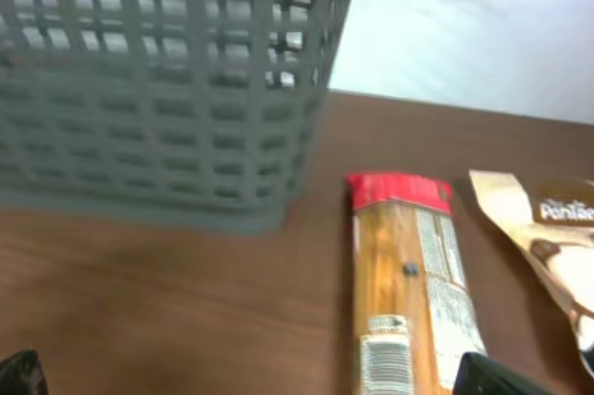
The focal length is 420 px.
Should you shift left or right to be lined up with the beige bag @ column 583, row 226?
Pretty sure it's right.
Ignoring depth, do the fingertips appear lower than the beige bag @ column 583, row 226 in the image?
Yes.
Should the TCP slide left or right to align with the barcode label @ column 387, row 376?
Pretty sure it's right.
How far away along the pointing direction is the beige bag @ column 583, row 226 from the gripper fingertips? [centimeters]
Roughly 26.2 centimeters.
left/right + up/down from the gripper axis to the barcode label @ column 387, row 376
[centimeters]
It's 7.6 centimeters to the right and 10.5 centimeters down.
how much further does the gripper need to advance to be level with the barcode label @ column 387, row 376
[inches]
Approx. 4.1 inches.
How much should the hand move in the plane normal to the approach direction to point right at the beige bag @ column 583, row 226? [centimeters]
Aligning the claw with the beige bag @ column 583, row 226 in the gripper frame takes 29.4 centimeters to the right and 8.7 centimeters down.
